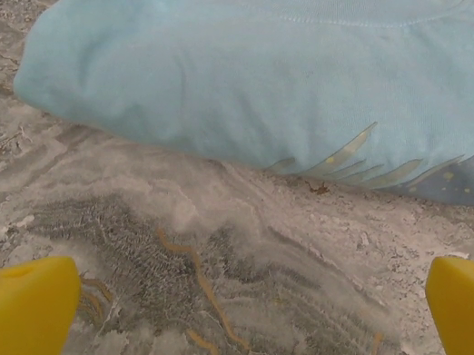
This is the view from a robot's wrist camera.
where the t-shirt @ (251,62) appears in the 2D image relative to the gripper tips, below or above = Above.
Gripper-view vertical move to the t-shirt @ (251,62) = Up.
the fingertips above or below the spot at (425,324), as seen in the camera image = Above.
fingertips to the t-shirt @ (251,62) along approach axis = 0.099 meters.
